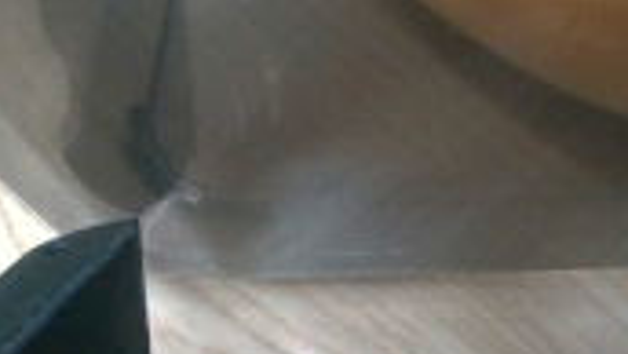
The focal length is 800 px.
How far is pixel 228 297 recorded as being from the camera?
111mm

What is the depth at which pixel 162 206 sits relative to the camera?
108 millimetres

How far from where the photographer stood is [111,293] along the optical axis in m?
0.081

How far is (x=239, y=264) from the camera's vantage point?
107 mm

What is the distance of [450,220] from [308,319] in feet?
0.088

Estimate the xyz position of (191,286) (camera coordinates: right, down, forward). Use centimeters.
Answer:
(-1.6, 1.5, 10.8)

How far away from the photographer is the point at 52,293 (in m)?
0.073

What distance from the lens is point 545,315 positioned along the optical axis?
11.1 cm

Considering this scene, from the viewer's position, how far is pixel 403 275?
107 mm

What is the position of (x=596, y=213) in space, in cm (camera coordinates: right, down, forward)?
(3.7, 0.5, 10.0)

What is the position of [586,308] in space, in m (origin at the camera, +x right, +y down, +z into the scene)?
(0.040, 0.019, 0.111)

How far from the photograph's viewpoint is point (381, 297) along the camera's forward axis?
11.3cm

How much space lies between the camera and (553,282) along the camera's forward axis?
106mm
